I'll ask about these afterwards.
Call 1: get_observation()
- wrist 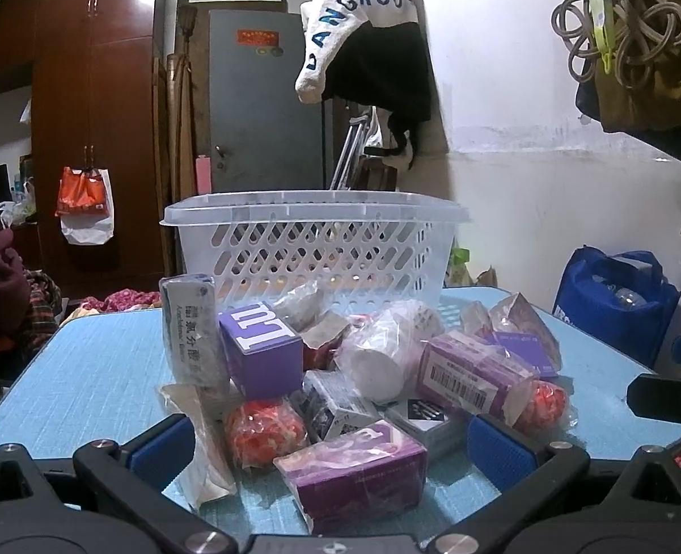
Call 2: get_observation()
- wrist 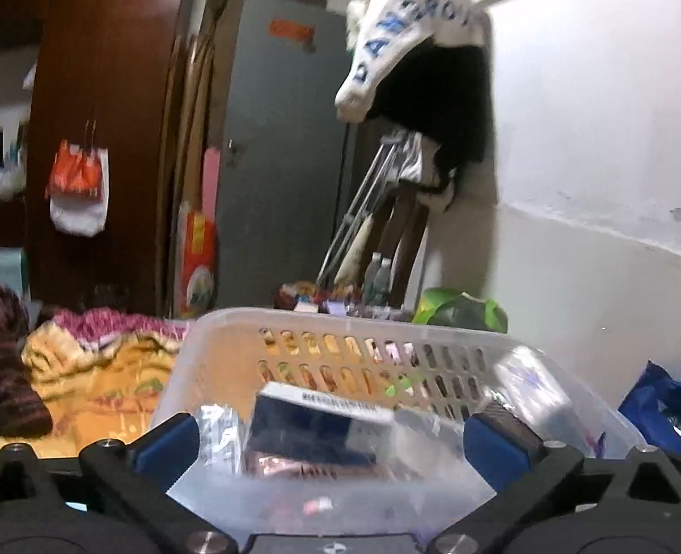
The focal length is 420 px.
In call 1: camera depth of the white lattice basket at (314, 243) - 370 mm
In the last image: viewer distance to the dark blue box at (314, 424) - 203 mm
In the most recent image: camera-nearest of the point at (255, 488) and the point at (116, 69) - The point at (255, 488)
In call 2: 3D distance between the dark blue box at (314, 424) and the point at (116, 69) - 2275 mm
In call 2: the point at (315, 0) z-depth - 2388 mm
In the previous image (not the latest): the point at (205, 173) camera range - 2644 mm
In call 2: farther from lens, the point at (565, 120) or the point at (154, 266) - The point at (154, 266)
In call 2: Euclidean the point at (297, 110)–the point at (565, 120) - 1861 mm
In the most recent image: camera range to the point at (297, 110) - 2462 mm
